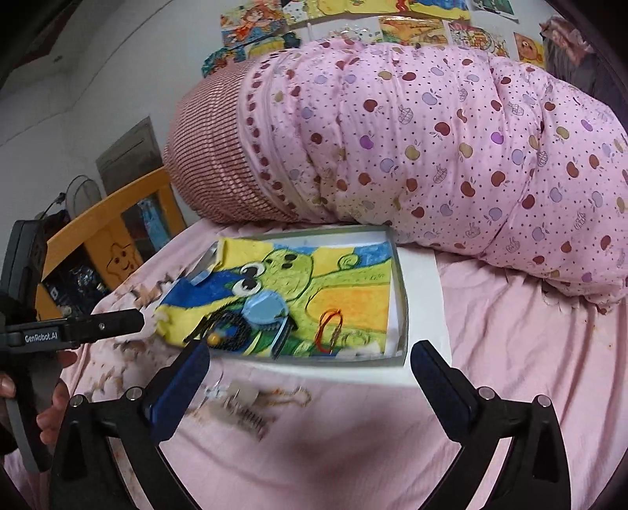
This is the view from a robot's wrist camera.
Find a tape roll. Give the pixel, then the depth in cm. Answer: No tape roll in this image
Find the distance between the quilt roll located at <451, 149> and the camera. I need it in cm. Answer: Around 22.8 cm
